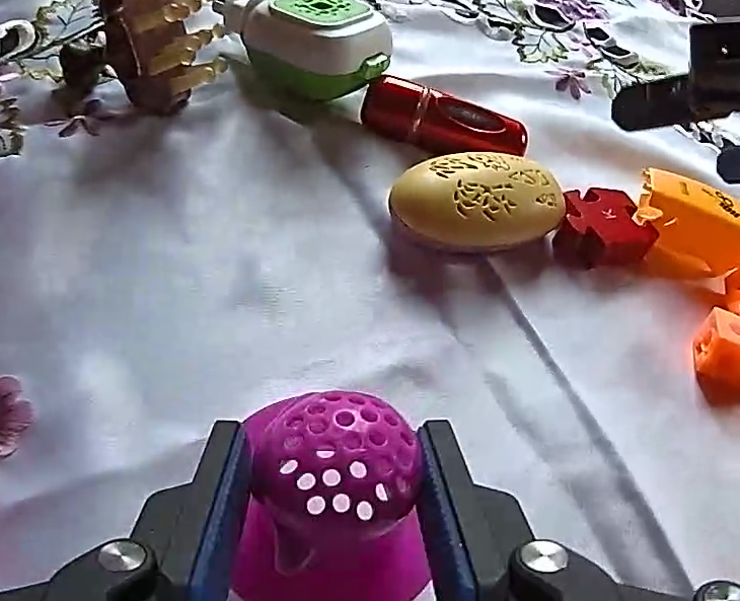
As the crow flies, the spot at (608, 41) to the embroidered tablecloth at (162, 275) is 0.34 m.
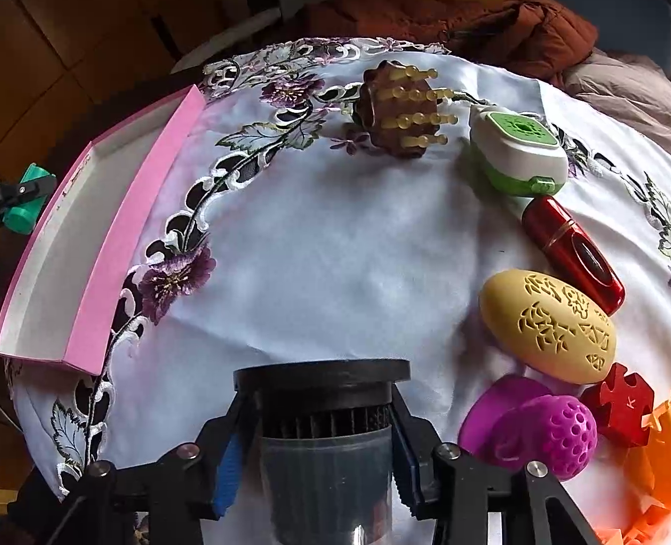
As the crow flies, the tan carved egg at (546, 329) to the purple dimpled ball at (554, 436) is 0.04 m.
